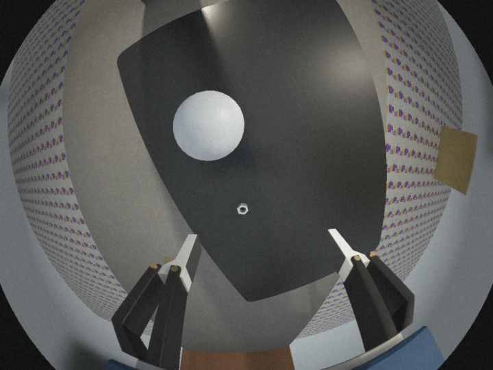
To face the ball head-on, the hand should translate 0.043 meters left and 0.087 meters up.
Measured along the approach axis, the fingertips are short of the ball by 0.024 meters.
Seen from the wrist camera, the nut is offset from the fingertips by 0.018 meters left.
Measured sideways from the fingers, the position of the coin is 0.151 meters left.
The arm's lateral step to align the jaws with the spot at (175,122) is 0.073 meters left.
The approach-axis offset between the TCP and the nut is 0.088 meters.
